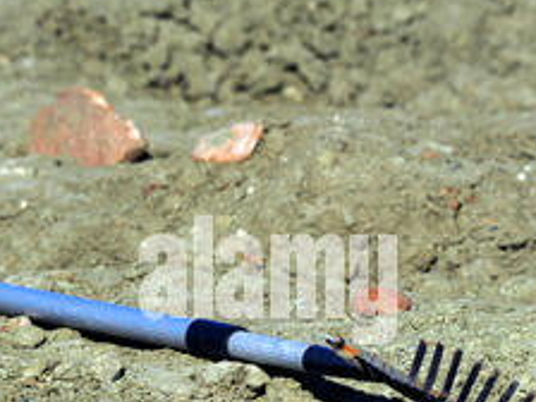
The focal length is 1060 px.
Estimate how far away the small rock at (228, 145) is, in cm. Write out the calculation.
Edges: (192, 157), (265, 129)
Physical span ≈ 35.6 cm
Apparent span = √((265 − 192)² + (157 − 129)²) = 78 px
Distance = focal length × physical span ÷ apparent span = 1060 × 35.6 ÷ 78 = 483.8 cm
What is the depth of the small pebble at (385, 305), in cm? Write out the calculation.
Edges: (351, 308), (411, 300)
Physical span ≈ 22.2 cm
Apparent span = √((411 − 351)² + (308 − 300)²) = 61 px
Distance = focal length × physical span ÷ apparent span = 1060 × 22.2 ÷ 61 = 385.8 cm
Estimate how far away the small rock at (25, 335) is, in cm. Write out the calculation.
Edges: (8, 334), (46, 334)
Physical span ≈ 13.5 cm
Apparent span = 46 − 8 = 38 px
Distance = focal length × physical span ÷ apparent span = 1060 × 13.5 ÷ 38 = 376.6 cm
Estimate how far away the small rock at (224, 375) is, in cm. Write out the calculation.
Edges: (200, 375), (244, 371)
Physical span ≈ 14.5 cm
Apparent span = √((244 − 200)² + (375 − 371)²) = 44 px
Distance = focal length × physical span ÷ apparent span = 1060 × 14.5 ÷ 44 = 349.3 cm
